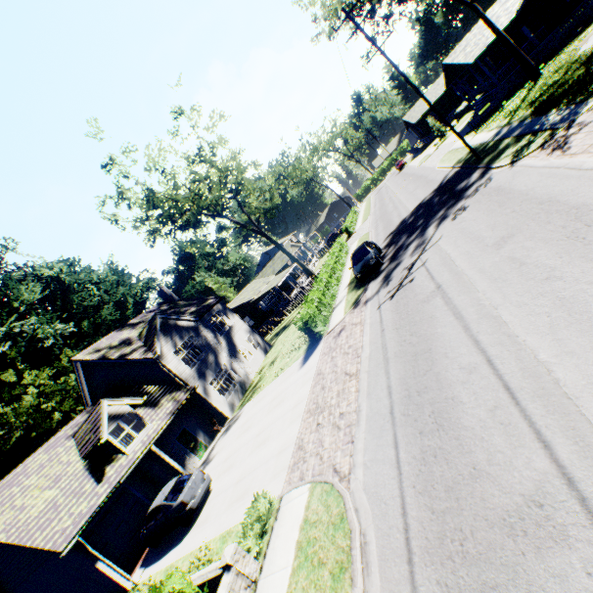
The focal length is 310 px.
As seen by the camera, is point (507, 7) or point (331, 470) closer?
point (331, 470)

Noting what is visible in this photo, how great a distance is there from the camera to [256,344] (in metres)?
30.8

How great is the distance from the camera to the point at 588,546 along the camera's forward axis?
3.51 metres

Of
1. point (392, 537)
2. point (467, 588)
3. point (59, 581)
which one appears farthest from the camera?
point (59, 581)

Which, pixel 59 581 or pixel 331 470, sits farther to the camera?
pixel 59 581

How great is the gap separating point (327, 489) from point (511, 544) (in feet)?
14.9

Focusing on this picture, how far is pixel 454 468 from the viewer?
5.56 metres

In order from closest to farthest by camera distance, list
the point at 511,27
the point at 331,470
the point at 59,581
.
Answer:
the point at 331,470 < the point at 59,581 < the point at 511,27

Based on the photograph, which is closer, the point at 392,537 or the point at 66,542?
the point at 392,537

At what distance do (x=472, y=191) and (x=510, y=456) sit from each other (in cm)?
1525

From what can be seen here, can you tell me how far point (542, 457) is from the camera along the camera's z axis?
14.9 ft

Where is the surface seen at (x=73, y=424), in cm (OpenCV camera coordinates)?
(-1431, 823, 2034)

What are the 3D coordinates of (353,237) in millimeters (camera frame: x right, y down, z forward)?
(8022, -8247, 43657)

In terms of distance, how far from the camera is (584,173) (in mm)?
9073

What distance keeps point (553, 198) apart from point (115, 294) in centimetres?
5993

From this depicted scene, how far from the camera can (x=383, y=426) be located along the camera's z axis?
8023 millimetres

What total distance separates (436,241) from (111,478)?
1989 centimetres

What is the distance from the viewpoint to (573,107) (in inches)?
525

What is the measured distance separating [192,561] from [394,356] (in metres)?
10.2

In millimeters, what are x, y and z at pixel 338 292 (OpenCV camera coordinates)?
(3265, -331, 24436)

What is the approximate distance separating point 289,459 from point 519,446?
7.72 m

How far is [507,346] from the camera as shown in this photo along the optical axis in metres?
6.62

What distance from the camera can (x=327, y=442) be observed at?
9532 mm
